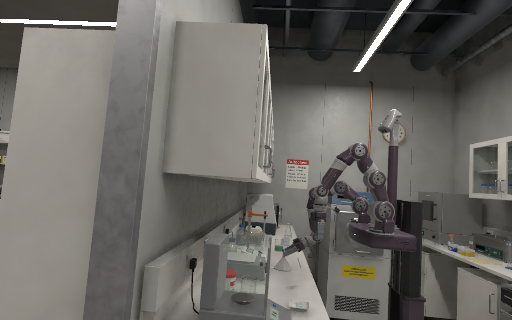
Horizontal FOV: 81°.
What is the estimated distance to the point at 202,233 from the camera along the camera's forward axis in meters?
1.61

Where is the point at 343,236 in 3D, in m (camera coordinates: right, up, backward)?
(0.948, -0.829, -3.270)

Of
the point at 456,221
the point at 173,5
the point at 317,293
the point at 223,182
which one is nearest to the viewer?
the point at 173,5

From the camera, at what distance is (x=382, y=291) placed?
3.25 m

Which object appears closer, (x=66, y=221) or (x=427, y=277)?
(x=66, y=221)

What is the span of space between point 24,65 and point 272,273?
1539 mm

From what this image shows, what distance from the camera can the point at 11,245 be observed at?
97.2 centimetres

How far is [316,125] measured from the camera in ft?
13.82

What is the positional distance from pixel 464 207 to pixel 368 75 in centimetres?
205.7

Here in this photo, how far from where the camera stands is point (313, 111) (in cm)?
423.2

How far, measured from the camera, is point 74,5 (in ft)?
9.02

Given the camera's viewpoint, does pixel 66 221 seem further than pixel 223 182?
No

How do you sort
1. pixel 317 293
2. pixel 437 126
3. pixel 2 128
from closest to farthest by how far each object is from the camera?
pixel 317 293
pixel 437 126
pixel 2 128

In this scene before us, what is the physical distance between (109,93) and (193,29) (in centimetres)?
40.5

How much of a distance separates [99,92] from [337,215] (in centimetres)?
282.0

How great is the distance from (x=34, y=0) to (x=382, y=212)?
3.35 m

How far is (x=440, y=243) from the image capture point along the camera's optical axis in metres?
3.32

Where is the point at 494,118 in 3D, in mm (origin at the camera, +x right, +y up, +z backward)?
(2630, 458, -3328)

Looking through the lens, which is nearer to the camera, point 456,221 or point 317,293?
point 317,293

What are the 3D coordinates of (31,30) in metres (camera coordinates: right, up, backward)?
(-0.767, 0.442, -1.031)

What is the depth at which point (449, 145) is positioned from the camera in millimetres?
4066

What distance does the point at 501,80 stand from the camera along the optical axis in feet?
10.69

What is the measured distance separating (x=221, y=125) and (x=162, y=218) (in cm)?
40.6
